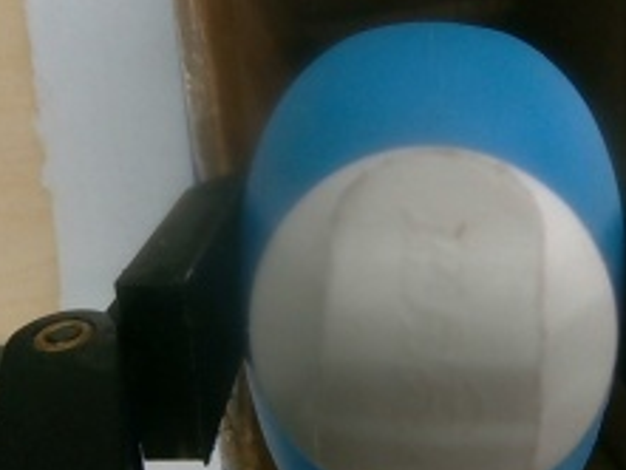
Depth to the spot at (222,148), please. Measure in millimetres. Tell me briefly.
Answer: Around 127 mm.
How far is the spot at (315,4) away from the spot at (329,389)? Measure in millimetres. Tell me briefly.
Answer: Estimated: 183 mm.
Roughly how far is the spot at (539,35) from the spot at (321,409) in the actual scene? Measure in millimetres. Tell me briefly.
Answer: That's roughly 181 mm.
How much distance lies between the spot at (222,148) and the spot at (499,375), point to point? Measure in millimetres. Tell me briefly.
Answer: About 80 mm, straight-line.
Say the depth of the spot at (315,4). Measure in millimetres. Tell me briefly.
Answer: Roughly 221 mm from the viewpoint.
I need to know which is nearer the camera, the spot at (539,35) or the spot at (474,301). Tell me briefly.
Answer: It's the spot at (474,301).
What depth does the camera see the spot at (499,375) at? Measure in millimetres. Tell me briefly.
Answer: The depth is 64 mm.
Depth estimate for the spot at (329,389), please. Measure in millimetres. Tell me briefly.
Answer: 68 mm from the camera.
